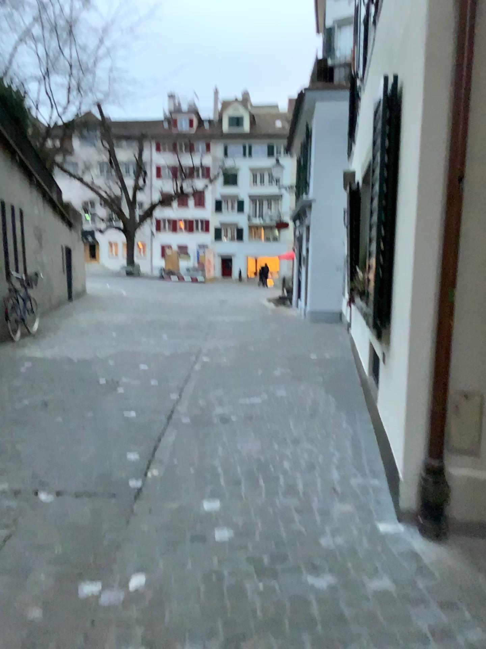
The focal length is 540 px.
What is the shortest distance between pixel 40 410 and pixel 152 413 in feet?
2.78

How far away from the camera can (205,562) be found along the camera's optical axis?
2.30 meters

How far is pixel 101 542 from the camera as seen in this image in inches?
98.4

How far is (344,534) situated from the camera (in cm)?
250

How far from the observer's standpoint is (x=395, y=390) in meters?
2.77

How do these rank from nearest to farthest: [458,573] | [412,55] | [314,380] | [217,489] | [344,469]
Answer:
[458,573] → [412,55] → [217,489] → [344,469] → [314,380]

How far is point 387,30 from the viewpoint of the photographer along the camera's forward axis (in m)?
3.12

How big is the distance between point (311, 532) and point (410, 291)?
4.08 ft

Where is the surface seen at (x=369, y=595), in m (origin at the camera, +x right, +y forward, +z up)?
(0.49, 2.06, -1.07)

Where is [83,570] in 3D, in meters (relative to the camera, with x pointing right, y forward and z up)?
(-0.67, 2.27, -1.07)

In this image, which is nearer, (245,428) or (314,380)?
(245,428)

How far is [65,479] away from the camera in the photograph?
3193 millimetres

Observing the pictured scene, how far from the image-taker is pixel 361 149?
11.2ft

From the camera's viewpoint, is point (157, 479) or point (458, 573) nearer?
point (458, 573)

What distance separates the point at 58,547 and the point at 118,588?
1.54 ft

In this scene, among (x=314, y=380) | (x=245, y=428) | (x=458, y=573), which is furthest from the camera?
(x=314, y=380)

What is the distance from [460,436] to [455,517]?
41 centimetres

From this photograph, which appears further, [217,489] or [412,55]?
[217,489]

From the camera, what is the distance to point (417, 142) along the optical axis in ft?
8.14

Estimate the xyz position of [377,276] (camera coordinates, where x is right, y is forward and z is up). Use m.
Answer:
(0.81, 3.23, 0.25)

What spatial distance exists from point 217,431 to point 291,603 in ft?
6.69

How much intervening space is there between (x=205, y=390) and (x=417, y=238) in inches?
103

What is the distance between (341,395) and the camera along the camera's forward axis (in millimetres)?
4535
